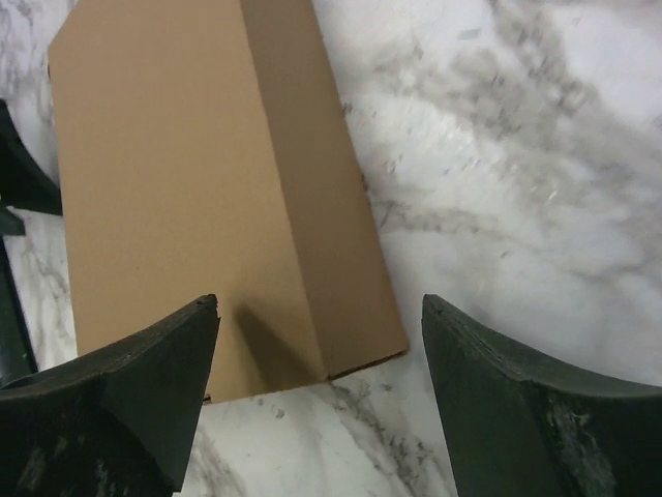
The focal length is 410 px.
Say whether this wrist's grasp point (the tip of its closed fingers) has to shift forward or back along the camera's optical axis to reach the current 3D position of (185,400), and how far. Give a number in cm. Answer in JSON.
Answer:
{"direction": "back", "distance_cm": 3.4}

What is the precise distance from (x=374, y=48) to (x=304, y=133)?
0.065m

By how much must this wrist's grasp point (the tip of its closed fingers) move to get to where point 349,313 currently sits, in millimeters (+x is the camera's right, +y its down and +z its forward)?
(11, 4, 6)

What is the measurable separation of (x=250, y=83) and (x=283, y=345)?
0.335 ft

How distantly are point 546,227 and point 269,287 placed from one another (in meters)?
0.106

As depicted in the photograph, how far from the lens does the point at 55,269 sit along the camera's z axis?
1.349ft

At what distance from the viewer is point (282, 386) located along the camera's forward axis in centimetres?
14.4

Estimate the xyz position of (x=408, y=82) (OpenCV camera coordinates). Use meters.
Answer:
(0.034, -0.078, 0.186)

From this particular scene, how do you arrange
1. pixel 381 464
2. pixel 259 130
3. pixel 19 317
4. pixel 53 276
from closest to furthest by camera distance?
pixel 259 130
pixel 381 464
pixel 53 276
pixel 19 317

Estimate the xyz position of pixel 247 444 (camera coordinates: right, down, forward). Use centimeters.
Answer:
(-5.1, 11.4, 23.9)

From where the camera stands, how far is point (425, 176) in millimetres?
180

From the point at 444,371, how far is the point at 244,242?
0.088 m

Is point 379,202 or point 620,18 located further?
point 379,202

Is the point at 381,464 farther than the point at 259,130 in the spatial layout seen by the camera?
Yes

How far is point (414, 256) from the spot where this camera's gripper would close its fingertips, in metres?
0.056

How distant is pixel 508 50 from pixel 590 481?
0.519 ft

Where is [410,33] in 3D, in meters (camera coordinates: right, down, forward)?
(0.035, -0.101, 0.187)

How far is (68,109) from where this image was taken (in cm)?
25.8

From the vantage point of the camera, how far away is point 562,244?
148 mm

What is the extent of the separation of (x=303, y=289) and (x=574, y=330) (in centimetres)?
9.8

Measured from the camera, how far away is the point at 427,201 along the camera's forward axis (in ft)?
0.586

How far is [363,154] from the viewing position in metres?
0.199

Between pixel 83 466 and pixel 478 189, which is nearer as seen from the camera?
pixel 83 466

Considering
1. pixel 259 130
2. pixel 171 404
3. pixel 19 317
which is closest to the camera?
pixel 171 404

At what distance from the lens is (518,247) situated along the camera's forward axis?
0.513ft

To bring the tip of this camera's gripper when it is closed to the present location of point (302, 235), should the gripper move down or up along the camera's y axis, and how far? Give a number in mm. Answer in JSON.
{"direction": "up", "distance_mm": 25}

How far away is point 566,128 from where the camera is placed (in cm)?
14.8
